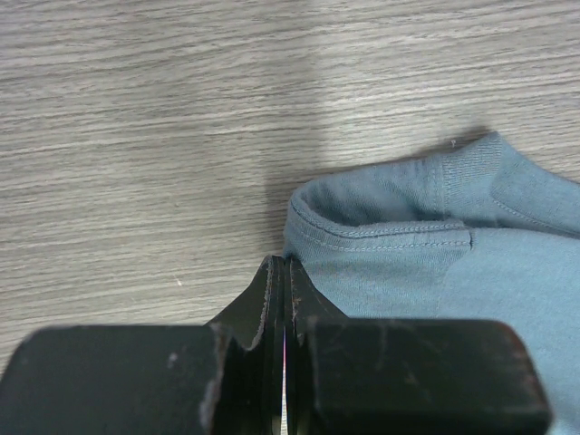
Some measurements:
less depth (pixel (523, 295) vs pixel (50, 342)) = Pixel (50, 342).
pixel (329, 230) depth = 14.8 centimetres.
pixel (69, 178) range from camera = 14.7 centimetres.
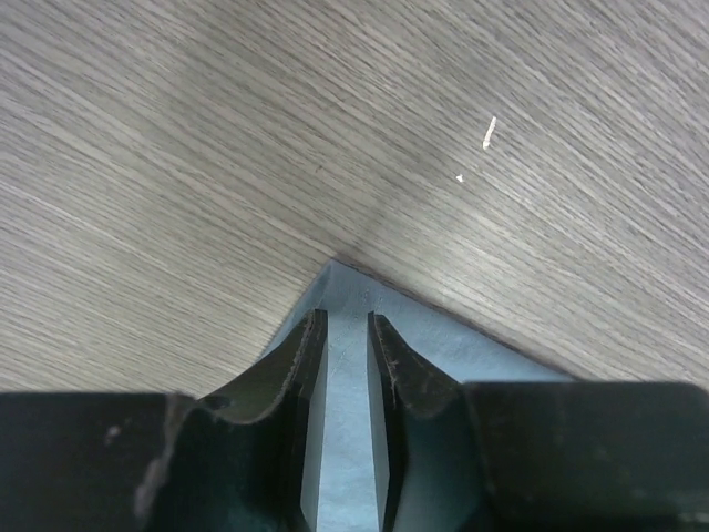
pixel (257, 319) depth = 17.1 centimetres.
pixel (186, 278) range from camera = 16.2 centimetres.
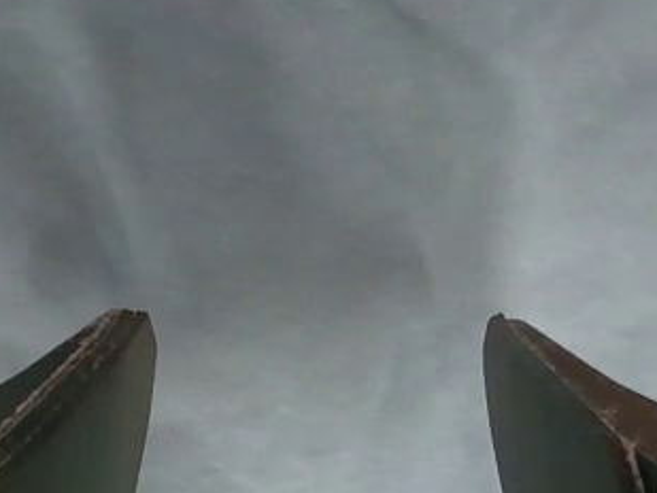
pixel (58, 90) depth = 15.6 centimetres.
pixel (536, 228) range from camera = 17.8 centimetres.
